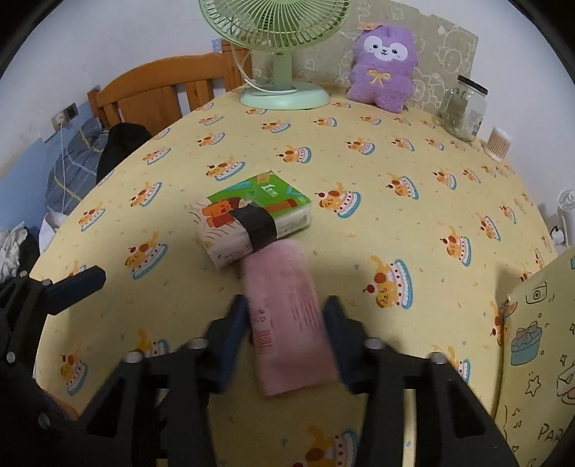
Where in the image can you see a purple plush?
[382,65]

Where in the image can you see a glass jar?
[463, 108]

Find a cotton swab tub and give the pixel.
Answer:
[497,144]

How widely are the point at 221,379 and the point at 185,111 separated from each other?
2.733ft

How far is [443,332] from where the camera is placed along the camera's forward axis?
11.2 cm

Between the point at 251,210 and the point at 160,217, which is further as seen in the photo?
the point at 160,217

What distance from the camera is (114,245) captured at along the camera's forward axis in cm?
15.4

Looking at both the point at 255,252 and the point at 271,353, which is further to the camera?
the point at 255,252

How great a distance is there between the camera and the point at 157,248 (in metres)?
0.152

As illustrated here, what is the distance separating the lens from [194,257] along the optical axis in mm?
148

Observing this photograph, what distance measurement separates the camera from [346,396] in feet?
0.312

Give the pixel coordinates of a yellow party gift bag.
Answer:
(535, 345)

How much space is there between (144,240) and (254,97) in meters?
0.319

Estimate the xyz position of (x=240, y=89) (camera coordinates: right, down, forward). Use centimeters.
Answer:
(-10.2, -35.9, 40.8)

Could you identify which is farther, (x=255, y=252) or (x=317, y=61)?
(x=317, y=61)

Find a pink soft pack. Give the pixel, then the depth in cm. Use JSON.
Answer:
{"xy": [288, 316], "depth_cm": 11.3}

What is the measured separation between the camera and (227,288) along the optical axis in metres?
0.134

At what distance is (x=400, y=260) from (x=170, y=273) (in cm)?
16.4

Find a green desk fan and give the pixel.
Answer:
(280,43)

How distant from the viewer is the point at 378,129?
11.13 inches

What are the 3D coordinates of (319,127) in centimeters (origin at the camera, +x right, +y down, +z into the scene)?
(4.7, -16.5, 27.4)

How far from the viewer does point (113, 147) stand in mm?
504

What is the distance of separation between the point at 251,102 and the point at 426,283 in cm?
38.0
